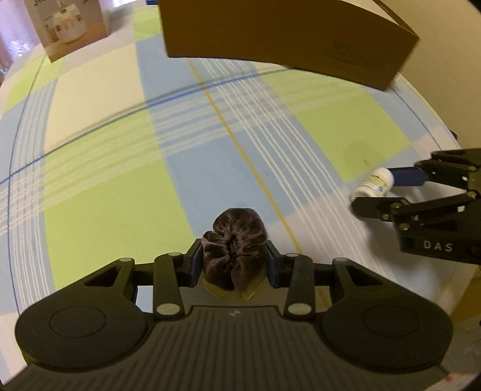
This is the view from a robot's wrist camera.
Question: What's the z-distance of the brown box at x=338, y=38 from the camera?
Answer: The brown box at x=338, y=38 sits about 21 cm away.

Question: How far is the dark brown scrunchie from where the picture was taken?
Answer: It's roughly 13 cm from the lens.

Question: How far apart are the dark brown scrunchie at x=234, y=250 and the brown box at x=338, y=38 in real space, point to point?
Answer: I get 27 cm.

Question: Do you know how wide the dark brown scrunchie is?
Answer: Looks like 4 cm.

